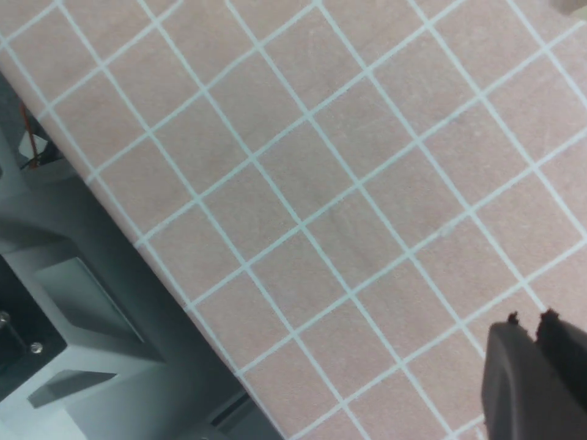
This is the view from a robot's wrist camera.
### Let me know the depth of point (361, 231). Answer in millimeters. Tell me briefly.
Point (361, 231) sits 307 millimeters from the camera.

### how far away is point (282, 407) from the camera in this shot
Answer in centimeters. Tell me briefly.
Relative to the camera, point (282, 407) sits at a depth of 31.5 centimeters.

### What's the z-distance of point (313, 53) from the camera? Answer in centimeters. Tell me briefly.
Point (313, 53) sits 31.0 centimeters from the camera.

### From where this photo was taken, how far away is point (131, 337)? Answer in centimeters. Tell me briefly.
From the viewpoint of this photo, point (131, 337) is 53.8 centimeters away.

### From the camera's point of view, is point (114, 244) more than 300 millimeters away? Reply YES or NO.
YES.

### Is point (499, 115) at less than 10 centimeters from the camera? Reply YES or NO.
NO.

